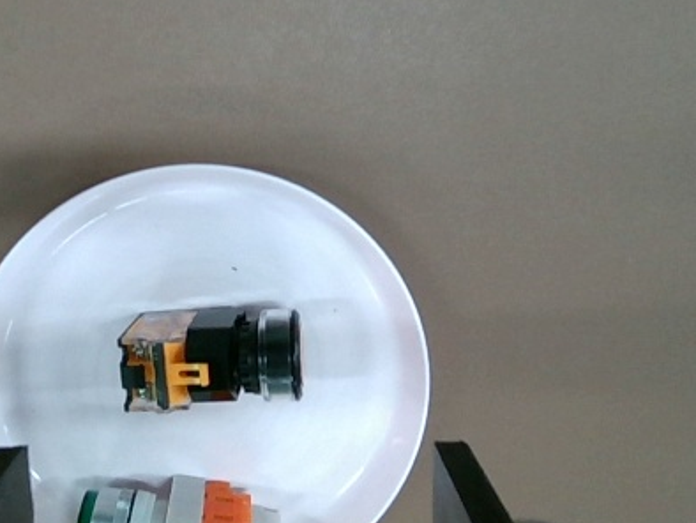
From the viewpoint of this photo, the switch at column 211, row 361 is 24.8 cm away.
Between pixel column 550, row 41 and pixel column 548, row 495, the one lying at greater depth is pixel column 548, row 495.
The Euclidean distance from the switch at column 211, row 361 to pixel column 69, row 75 measures 12.3 cm.
The range from the camera to pixel column 168, row 87 is 25.9 cm.
Between pixel column 691, row 410 and pixel column 442, row 29, the object deeper in the scene is pixel column 691, row 410.
The distance between the lens and pixel column 122, row 80 is 25.5 cm.
A straight line from pixel column 168, row 87 to pixel column 548, row 495 would be 24.7 cm long.
